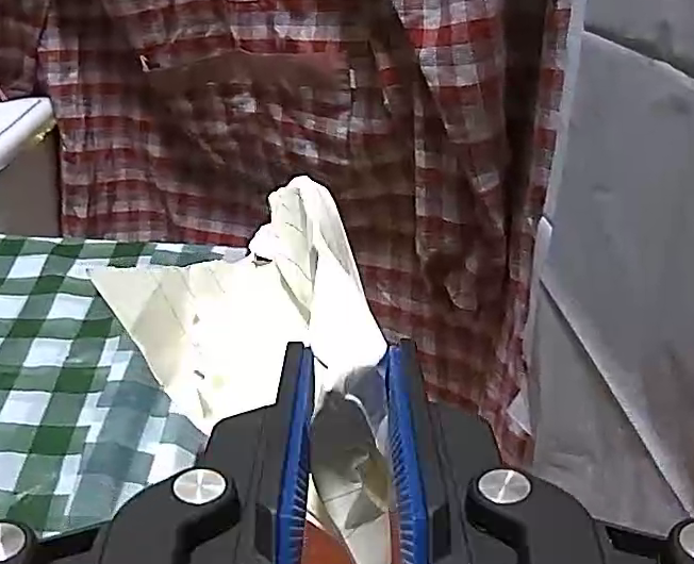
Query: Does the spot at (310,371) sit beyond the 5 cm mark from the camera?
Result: Yes.
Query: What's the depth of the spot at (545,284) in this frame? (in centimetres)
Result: 48.6 cm.
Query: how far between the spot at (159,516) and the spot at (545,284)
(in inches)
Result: 17.6 in.
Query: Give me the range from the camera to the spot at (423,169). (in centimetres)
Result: 57.3 cm.
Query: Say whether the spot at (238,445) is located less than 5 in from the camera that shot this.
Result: Yes.
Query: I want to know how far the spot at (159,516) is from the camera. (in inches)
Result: 2.9 in.
